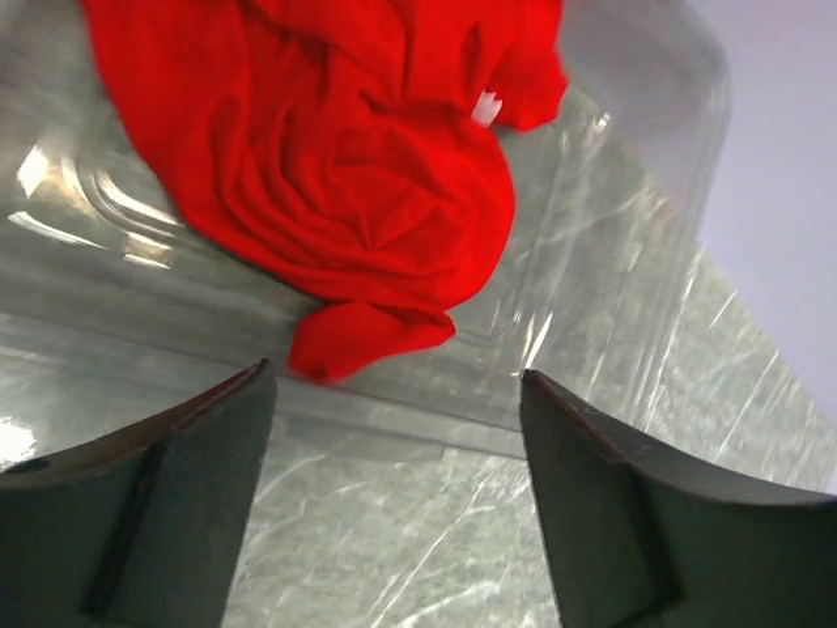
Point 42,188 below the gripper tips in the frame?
No.
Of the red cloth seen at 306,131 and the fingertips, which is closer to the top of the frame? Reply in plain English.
The red cloth seen at 306,131 is nearer the top of the frame than the fingertips.
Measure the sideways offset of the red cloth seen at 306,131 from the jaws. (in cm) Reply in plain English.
The lateral offset of the red cloth seen at 306,131 from the gripper fingertips is 5 centimetres left.
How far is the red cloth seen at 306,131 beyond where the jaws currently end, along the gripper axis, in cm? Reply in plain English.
To be level with the red cloth seen at 306,131, the gripper must still advance 14 centimetres.
